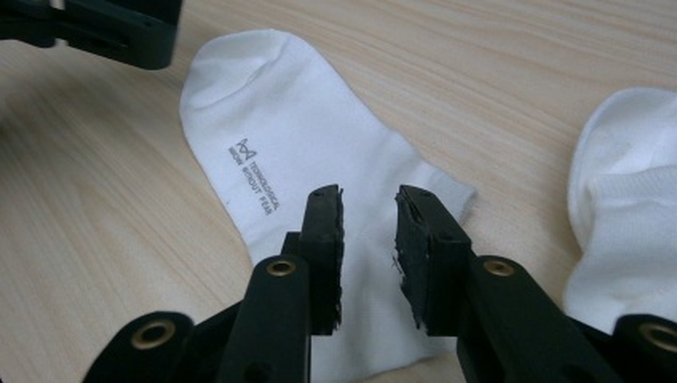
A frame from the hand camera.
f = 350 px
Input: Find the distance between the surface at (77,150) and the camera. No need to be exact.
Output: That's 19 centimetres.
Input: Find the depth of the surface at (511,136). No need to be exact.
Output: Approximately 15 centimetres.
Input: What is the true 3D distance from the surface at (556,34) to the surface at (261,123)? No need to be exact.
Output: My estimate is 15 centimetres.
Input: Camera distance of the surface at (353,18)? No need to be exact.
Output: It's about 20 centimetres away.
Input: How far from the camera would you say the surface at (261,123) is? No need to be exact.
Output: Roughly 18 centimetres.
